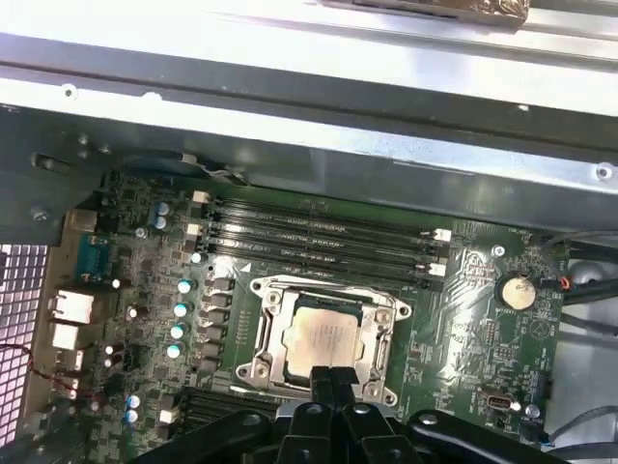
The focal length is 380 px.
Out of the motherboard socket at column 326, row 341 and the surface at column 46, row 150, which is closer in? the surface at column 46, row 150
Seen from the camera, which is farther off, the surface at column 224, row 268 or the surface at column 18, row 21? the surface at column 224, row 268
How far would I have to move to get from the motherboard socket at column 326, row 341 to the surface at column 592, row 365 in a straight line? 7.0 inches
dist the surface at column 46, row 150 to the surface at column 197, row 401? 6.7 inches
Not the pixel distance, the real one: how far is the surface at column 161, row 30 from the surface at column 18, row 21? 1.5 inches
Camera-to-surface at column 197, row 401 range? 9.7 inches
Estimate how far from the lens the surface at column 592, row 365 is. 9.9 inches
